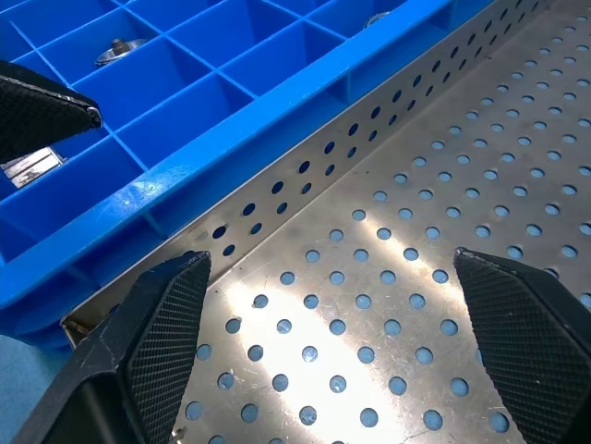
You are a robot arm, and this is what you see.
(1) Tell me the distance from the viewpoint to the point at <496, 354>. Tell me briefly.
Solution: The camera is 8.2 cm from the point at <496, 354>.
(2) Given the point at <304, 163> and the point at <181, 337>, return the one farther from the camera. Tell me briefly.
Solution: Looks like the point at <304, 163>.
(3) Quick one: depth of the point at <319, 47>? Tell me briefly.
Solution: I'd say 19.9 cm.
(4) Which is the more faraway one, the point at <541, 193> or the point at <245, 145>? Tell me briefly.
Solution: The point at <541, 193>, I'd say.
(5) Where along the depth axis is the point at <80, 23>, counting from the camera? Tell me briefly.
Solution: Around 25.0 cm.
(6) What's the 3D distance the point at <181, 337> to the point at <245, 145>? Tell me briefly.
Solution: The distance is about 8.0 cm.
